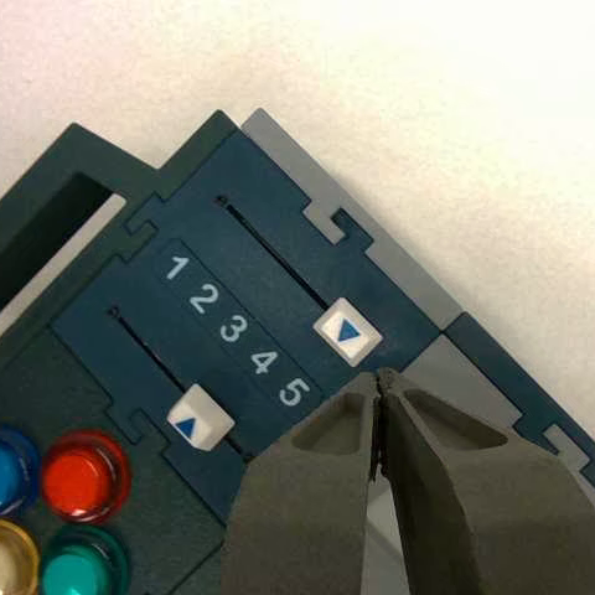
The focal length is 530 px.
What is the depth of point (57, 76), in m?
0.284
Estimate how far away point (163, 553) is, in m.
0.182
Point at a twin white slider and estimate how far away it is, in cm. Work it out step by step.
Position in the image: (198, 420)
Endpoints: (179, 399), (221, 440)
Apparent span = sqrt((221 - 179)**2 + (440 - 399)**2) = 59 px
Actual span ~ 1.9 cm
Distance = focal length * actual span / apparent span = 530 * 1.9 / 59 = 17.1 cm
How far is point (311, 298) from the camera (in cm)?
17.9
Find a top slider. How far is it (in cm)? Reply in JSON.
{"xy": [346, 330], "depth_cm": 16.9}
